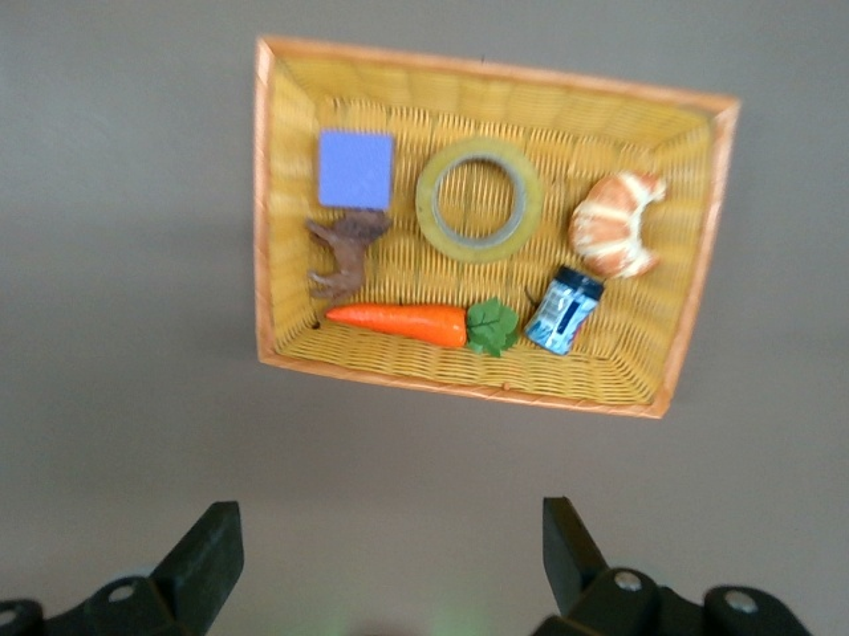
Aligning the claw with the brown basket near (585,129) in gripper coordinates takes 156 mm right and 196 mm up.
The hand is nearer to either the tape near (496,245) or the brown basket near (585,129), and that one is the tape.
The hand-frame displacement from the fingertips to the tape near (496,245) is 77 mm right, 92 mm up and 322 mm forward.
